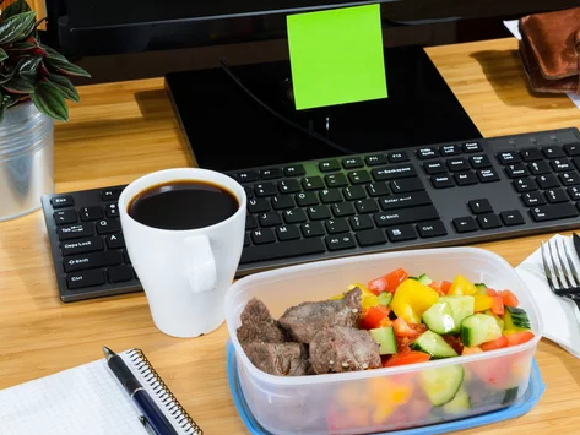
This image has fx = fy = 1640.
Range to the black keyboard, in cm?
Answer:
125 centimeters
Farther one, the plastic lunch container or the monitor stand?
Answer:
the monitor stand
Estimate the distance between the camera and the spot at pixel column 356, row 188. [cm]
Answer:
127 centimeters
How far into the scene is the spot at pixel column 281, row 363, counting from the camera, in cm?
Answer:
105 centimeters
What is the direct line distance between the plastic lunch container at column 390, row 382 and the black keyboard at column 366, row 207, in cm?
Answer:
24 centimeters
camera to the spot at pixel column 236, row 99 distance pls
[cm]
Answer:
139 centimeters
